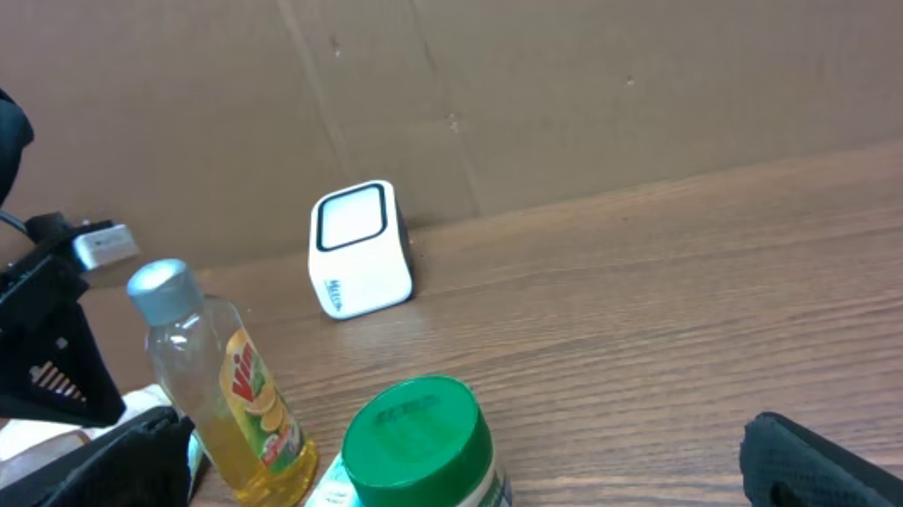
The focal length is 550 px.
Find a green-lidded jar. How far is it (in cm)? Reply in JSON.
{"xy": [419, 453], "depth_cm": 23.6}
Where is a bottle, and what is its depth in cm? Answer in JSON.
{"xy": [215, 376], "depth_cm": 30.3}
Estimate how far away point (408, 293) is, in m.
0.522
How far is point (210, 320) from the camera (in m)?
0.304
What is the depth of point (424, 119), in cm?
62.1
